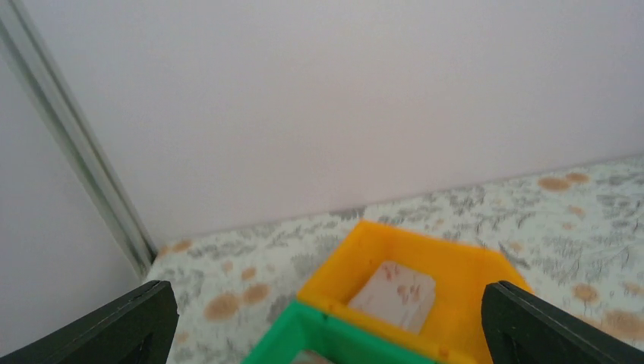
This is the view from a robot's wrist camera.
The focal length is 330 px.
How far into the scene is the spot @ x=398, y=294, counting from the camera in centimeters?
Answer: Approximately 31.1 cm.
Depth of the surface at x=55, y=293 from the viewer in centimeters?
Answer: Roughly 35.4 cm.
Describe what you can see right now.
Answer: I see an orange-yellow open container with a pale block-like object inside it, next to a green container on a speckled surface against a white wall, with my dark gripper fingers at the lower edges.
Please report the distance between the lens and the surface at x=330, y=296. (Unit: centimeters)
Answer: Looks like 30.1 cm.
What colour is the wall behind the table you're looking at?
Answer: The wall is white.
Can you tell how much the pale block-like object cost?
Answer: No, I can't tell its price from what I see.
